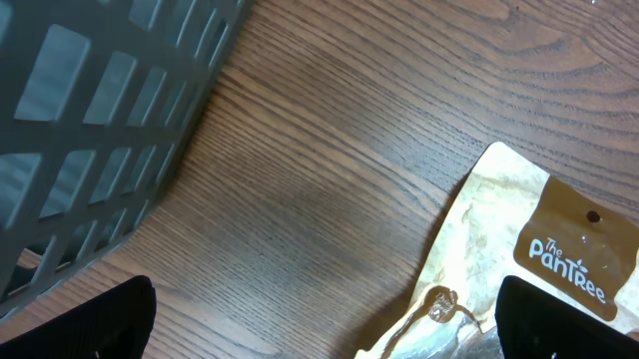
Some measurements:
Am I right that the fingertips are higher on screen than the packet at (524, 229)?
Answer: No.
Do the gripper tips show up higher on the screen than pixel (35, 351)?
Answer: Yes.
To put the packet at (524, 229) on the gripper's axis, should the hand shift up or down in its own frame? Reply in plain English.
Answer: You'd move down.
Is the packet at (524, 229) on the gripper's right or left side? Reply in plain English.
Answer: Pretty sure it's right.
